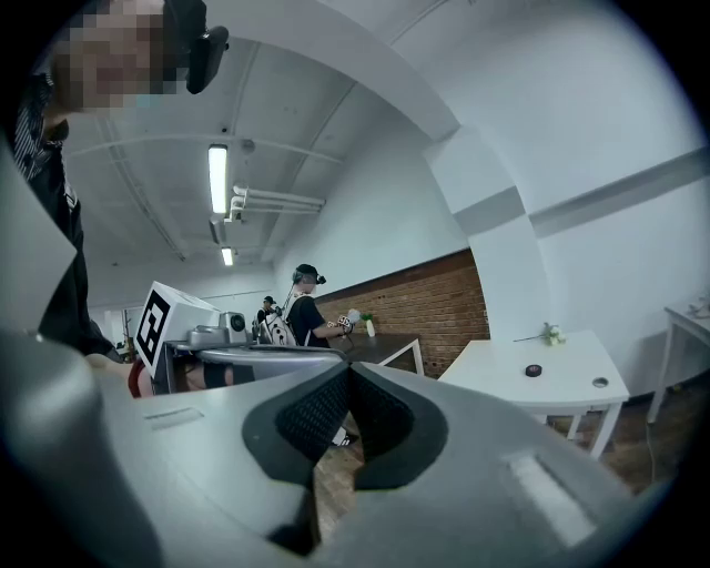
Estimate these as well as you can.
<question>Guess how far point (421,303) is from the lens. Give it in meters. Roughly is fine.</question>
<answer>about 1.54 m</answer>
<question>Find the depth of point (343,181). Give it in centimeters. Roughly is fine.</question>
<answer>about 202 cm</answer>
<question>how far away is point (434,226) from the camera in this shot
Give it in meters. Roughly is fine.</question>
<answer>about 1.22 m</answer>
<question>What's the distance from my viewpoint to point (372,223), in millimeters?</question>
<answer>about 1729 mm</answer>
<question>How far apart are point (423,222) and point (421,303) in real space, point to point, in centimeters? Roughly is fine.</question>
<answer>about 75 cm</answer>
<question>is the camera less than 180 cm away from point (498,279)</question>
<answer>yep</answer>
